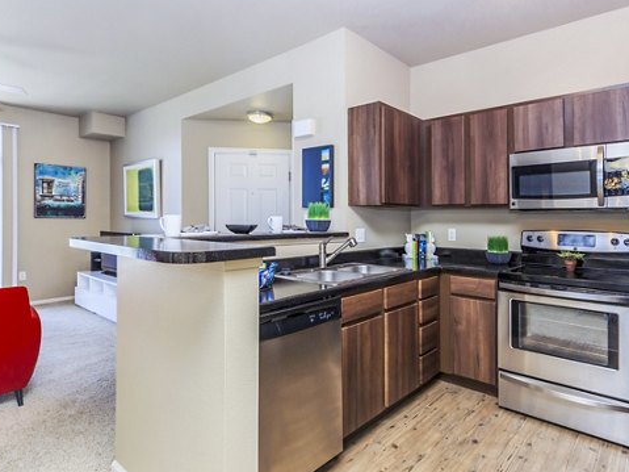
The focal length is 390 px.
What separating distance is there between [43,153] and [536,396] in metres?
6.65

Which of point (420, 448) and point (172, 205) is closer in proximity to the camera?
point (420, 448)

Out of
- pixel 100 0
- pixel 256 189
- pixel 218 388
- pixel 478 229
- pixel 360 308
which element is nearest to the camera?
pixel 218 388

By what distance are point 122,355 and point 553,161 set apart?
113 inches

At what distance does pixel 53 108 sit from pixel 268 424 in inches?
229

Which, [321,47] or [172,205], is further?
[172,205]

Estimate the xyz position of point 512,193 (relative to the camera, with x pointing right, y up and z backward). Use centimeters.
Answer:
(148, 31, -280)

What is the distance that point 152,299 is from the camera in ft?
5.41

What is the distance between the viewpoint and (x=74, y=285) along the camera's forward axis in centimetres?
614

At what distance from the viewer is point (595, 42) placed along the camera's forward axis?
9.00 ft

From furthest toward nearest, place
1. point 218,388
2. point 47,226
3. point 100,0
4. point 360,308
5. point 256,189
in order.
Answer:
point 47,226, point 256,189, point 100,0, point 360,308, point 218,388

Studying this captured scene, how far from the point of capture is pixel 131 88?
462cm

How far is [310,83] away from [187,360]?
2576 millimetres

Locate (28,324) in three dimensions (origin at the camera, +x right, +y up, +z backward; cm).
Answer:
(-190, -58, -267)

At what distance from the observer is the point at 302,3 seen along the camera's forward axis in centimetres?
267

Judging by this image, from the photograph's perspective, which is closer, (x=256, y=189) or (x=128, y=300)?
(x=128, y=300)

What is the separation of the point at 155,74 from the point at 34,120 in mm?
2756

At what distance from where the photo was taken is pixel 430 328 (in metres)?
2.79

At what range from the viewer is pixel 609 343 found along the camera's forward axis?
215cm

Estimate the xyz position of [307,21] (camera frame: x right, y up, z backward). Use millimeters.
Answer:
(-45, 1632, -2923)

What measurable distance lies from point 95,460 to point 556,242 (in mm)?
3244

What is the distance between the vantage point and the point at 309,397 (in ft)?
5.88

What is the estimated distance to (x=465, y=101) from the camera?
3395mm
